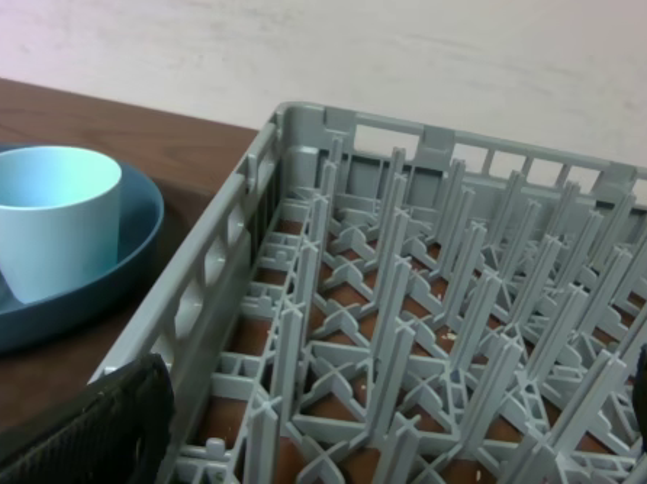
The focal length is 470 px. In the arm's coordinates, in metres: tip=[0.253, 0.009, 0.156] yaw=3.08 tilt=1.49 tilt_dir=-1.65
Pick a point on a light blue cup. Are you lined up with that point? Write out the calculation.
Light blue cup: at (39, 192)
Spot straight below the gripper: below the picture
Gap right in the picture ≈ -0.208 m
Gap up in the picture ≈ 0.196 m
Picture right, in the arm's axes = (cos(yaw), sin(yaw)) = (cos(3.08), sin(3.08)) = (-0.998, 0.062)
Picture up, in the arm's axes = (-sin(yaw), cos(yaw)) = (-0.062, -0.998)
Move = gap right · picture right + gap up · picture up = -0.208 · (-0.998, 0.062) + 0.196 · (-0.062, -0.998) = (0.195, -0.209) m
New position = tip + move = (0.253, 0.009) + (0.195, -0.209) = (0.448, -0.200) m
Distance to move = √(0.195² + (-0.209)²) = 0.286 m
Lined up (within 0.02 m)? 0.286 ≥ 0.02, so no
